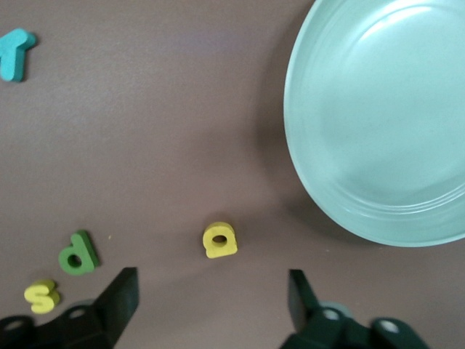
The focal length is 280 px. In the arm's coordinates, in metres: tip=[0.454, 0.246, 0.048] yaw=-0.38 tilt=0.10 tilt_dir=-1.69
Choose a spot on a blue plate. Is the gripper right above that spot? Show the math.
Blue plate: pixel (375, 92)
Spot straight below the gripper: (217, 239)
Gap right in the picture ~ 0.111 m
Gap up in the picture ~ 0.107 m
Picture right, in the arm's axes = (cos(yaw), sin(yaw)) = (cos(-0.38), sin(-0.38)) = (0.929, -0.371)
Picture up, in the arm's axes = (-sin(yaw), cos(yaw)) = (0.371, 0.929)
Move = gap right * picture right + gap up * picture up = 0.111 * (0.929, -0.371) + 0.107 * (0.371, 0.929) = (0.143, 0.058) m
Target = tip + move = (0.454, 0.246) + (0.143, 0.058) = (0.597, 0.304) m
Length of the move = sqrt(0.143**2 + 0.058**2) = 0.154 m
Lined up (within 0.02 m)? 0.154 >= 0.02, so no
